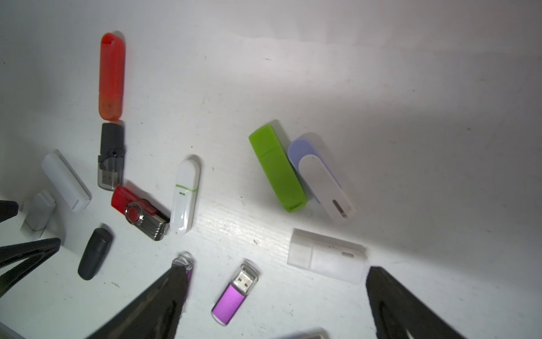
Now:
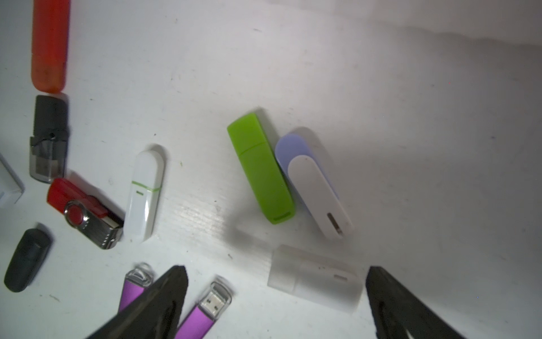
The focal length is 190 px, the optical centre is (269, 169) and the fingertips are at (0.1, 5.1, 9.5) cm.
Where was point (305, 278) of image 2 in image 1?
[318, 257]
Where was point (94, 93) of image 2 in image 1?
[143, 118]
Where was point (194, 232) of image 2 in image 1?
[225, 224]
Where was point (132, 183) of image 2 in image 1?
[176, 186]
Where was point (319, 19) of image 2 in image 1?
[317, 46]
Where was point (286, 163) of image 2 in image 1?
[297, 162]
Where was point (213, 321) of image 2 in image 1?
[244, 297]
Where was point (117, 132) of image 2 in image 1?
[162, 146]
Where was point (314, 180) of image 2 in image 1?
[320, 174]
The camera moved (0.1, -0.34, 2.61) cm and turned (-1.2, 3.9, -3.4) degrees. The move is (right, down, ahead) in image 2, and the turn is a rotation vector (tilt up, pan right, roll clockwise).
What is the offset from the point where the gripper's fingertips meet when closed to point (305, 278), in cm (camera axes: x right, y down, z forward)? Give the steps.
Match in image 1: (318, 257)
Lens distortion: small
Without the rotation = (318, 257) rotated by (1.2, -3.9, 3.4) degrees = (299, 253)
Disparity in y = 253 - 278 = -25 px
Pixels from centre = 253 - 169 = 84 px
Depth = (focal length · move down - pixels from centre · move ahead) / disparity = (190 · (-0.34) - 84 · 2.61) / (-25) = (-64.6 - 219.24) / (-25) = -283.84 / (-25) = 11.4 cm
Right of the camera ≈ 2.1 cm
Down from the camera ≈ 6.1 cm
From the fingertips = (right, down, depth) - fingertips = (2.1, 6.1, 11.4) - (0.1, 5.1, 9.5) = (2.0, 1.0, 1.9) cm
Is that point where the fingertips would close? maybe
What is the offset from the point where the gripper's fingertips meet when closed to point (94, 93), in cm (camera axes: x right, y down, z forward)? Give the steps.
Match in image 1: (143, 118)
Lens distortion: small
Without the rotation = (143, 118) rotated by (1.2, -3.9, 3.4) degrees = (126, 103)
Disparity in x = 126 - 94 = 32 px
Pixels from centre = 126 - 269 = -143 px
Depth = (focal length · move right - pixels from centre · move ahead) / disparity = (190 · 0.1 - (-143) · 2.61) / 32 = (19 - (-373.23)) / 32 = 392.23 / 32 = 12.3 cm
Right of the camera ≈ -11.4 cm
Down from the camera ≈ -4.5 cm
From the fingertips = (right, down, depth) - fingertips = (-11.4, -4.5, 12.3) - (0.1, 5.1, 9.5) = (-11.5, -9.6, 2.8) cm
Is that point where the fingertips would close? no
